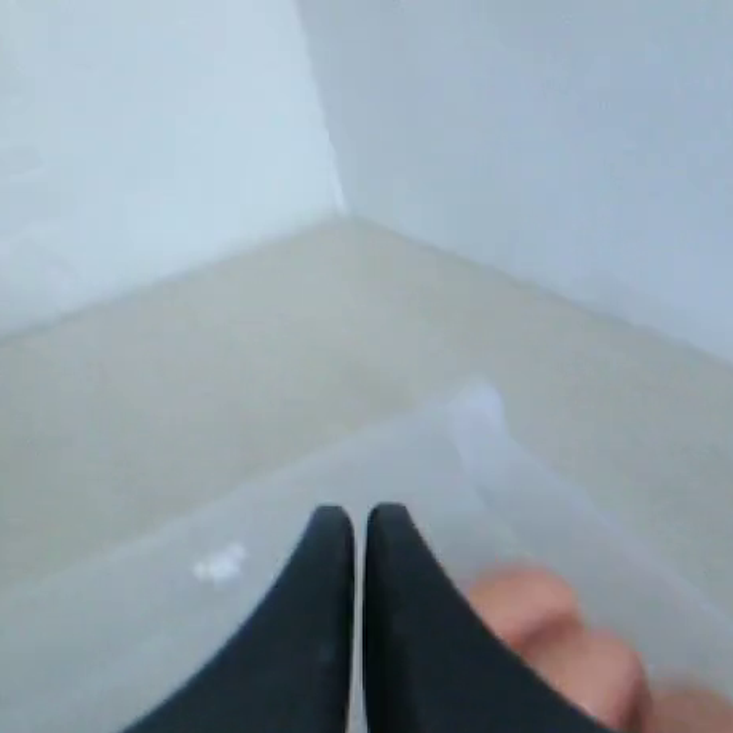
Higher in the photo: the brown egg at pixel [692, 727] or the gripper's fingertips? The gripper's fingertips
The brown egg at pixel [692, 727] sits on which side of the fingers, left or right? Right
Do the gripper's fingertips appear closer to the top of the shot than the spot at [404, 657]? Yes
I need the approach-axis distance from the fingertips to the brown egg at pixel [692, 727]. 103 mm
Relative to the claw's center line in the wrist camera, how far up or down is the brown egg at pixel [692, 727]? 140 mm down
